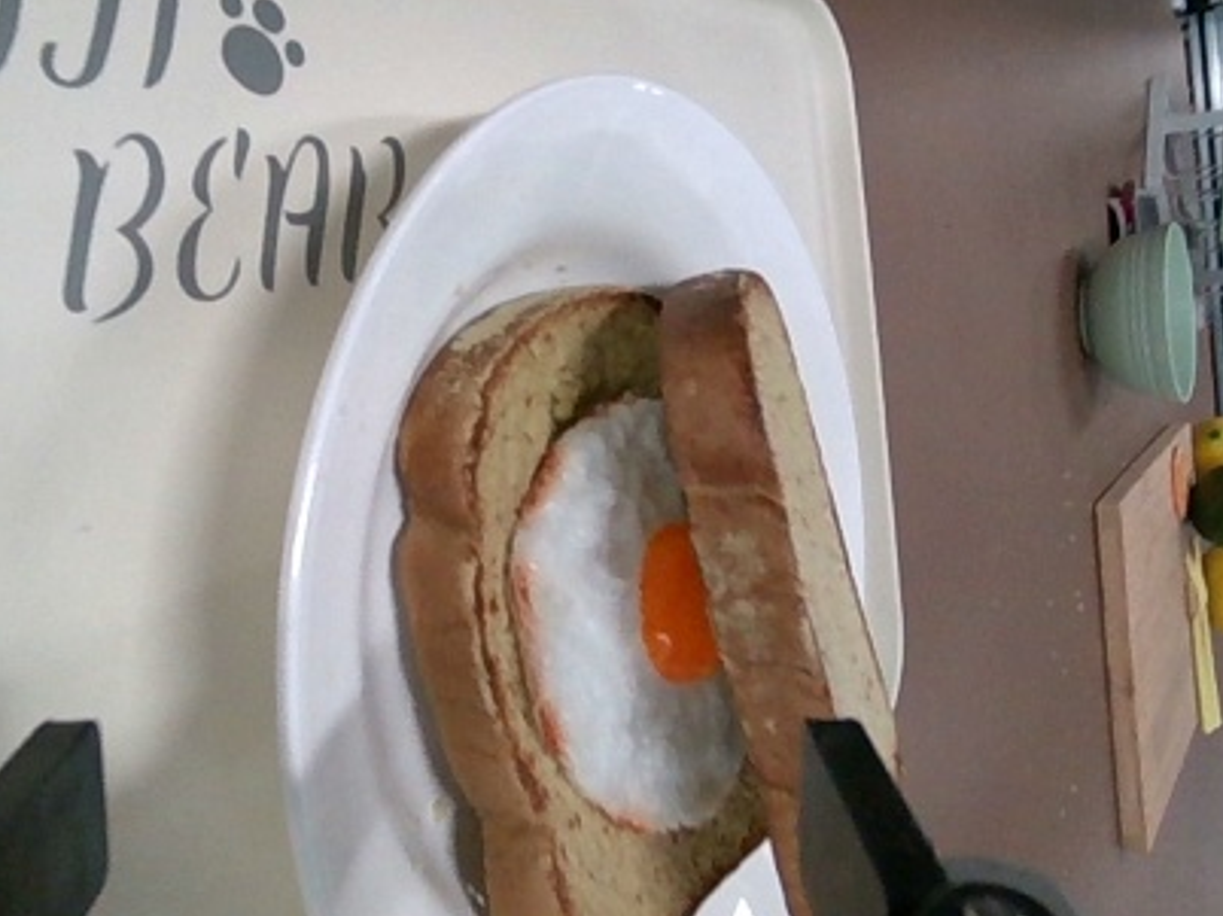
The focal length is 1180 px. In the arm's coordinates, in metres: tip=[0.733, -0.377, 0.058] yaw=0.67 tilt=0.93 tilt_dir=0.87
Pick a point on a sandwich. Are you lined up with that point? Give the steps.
Sandwich: pixel (625, 576)
Spot straight below the gripper: (301, 711)
Gap right in the picture: about 0.079 m
Gap up in the picture: about 0.011 m
Picture right, in the arm's axes = (cos(yaw), sin(yaw)) = (cos(0.67), sin(0.67)) = (0.784, 0.621)
Picture up, in the arm's axes = (-sin(yaw), cos(yaw)) = (-0.621, 0.784)
Move = gap right * picture right + gap up * picture up = 0.079 * (0.784, 0.621) + 0.011 * (-0.621, 0.784) = (0.055, 0.058) m
New position = tip + move = (0.733, -0.377) + (0.055, 0.058) = (0.788, -0.319) m
Length of the move = sqrt(0.055^2 + 0.058^2) = 0.080 m
Lined up (within 0.02 m)? 0.080 >= 0.02, so no
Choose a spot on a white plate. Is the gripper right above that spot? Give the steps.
White plate: pixel (585, 181)
Spot straight below the gripper: (301, 711)
Gap right in the picture: about 0.093 m
Gap up in the picture: about 0.096 m
Picture right, in the arm's axes = (cos(yaw), sin(yaw)) = (cos(0.67), sin(0.67)) = (0.784, 0.621)
Picture up, in the arm's axes = (-sin(yaw), cos(yaw)) = (-0.621, 0.784)
Move = gap right * picture right + gap up * picture up = 0.093 * (0.784, 0.621) + 0.096 * (-0.621, 0.784) = (0.013, 0.133) m
New position = tip + move = (0.733, -0.377) + (0.013, 0.133) = (0.746, -0.244) m
Length of the move = sqrt(0.013^2 + 0.133^2) = 0.134 m
Lined up (within 0.02 m)? 0.134 >= 0.02, so no
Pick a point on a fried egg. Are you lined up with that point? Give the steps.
Fried egg: pixel (619, 643)
Spot straight below the gripper: (301, 711)
Gap right in the picture: about 0.076 m
Gap up in the picture: about -0.003 m
Picture right, in the arm's axes = (cos(yaw), sin(yaw)) = (cos(0.67), sin(0.67)) = (0.784, 0.621)
Picture up, in the arm's axes = (-sin(yaw), cos(yaw)) = (-0.621, 0.784)
Move = gap right * picture right + gap up * picture up = 0.076 * (0.784, 0.621) + (-0.003) * (-0.621, 0.784) = (0.061, 0.045) m
New position = tip + move = (0.733, -0.377) + (0.061, 0.045) = (0.794, -0.332) m
Length of the move = sqrt(0.061^2 + 0.045^2) = 0.076 m
Lined up (within 0.02 m)? 0.076 >= 0.02, so no
